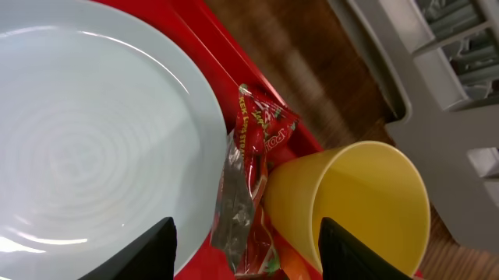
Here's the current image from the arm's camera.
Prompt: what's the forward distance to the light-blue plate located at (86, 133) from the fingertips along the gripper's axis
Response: Roughly 7.5 centimeters.

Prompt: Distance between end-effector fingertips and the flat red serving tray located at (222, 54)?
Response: It measures 13.3 centimeters.

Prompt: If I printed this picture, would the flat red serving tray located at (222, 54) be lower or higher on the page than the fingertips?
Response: In the picture, the flat red serving tray located at (222, 54) appears higher than the fingertips.

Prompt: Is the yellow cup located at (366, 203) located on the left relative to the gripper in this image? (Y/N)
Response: N

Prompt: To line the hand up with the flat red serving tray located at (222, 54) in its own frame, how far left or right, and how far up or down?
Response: Go 1.9 centimeters to the left and 4.8 centimeters up.

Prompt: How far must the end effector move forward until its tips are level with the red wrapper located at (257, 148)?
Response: That'd be 5.7 centimeters.

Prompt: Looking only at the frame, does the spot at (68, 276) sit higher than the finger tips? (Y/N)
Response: N.

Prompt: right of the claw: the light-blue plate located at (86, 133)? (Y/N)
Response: N

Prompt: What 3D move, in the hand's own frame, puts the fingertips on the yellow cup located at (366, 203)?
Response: The TCP reaches the yellow cup located at (366, 203) after a tool-frame translation of 7.6 centimeters to the right, 3.5 centimeters down and 5.7 centimeters forward.

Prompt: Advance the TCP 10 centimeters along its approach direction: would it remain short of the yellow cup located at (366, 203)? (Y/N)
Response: N

